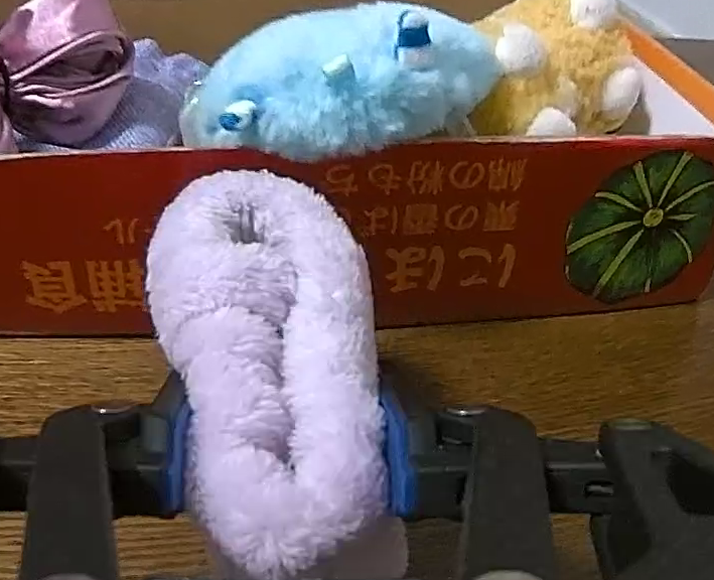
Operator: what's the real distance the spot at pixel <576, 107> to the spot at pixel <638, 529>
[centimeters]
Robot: Just about 20.3 cm.
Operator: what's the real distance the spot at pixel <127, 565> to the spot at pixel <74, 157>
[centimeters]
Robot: Just about 10.8 cm.
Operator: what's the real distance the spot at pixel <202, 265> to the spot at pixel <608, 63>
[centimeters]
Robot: Just about 18.5 cm.
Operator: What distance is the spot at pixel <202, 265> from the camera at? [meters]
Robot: It's 0.143 m away.
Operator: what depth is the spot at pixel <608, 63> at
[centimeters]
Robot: It's 25.7 cm away.
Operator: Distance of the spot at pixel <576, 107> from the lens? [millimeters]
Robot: It's about 255 mm away.
